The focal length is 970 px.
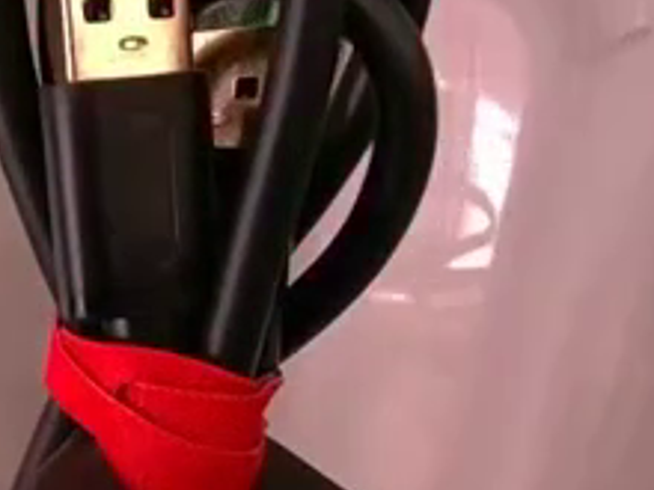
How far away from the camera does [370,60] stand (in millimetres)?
92

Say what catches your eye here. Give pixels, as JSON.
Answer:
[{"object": "red band", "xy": [156, 429]}]

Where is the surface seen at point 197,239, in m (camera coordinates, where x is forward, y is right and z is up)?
(0.081, -0.011, 0.001)

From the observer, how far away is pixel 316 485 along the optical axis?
0.296 feet

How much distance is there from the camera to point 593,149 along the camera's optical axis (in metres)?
0.207

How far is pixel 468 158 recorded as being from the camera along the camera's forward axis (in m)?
0.207

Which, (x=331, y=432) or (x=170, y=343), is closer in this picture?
(x=170, y=343)

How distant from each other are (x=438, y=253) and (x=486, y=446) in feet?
0.134

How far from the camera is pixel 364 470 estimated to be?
0.208m

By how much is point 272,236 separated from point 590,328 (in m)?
0.139

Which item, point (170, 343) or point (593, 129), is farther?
point (593, 129)

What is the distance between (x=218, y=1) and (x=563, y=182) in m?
0.129

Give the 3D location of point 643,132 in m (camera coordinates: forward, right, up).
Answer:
(0.207, 0.059, 0.021)

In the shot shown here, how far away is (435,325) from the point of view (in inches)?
8.21

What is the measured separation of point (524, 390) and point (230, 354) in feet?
0.443

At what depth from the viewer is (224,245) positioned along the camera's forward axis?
8.2cm

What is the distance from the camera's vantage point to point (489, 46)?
20.5cm

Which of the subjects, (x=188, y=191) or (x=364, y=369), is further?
(x=364, y=369)
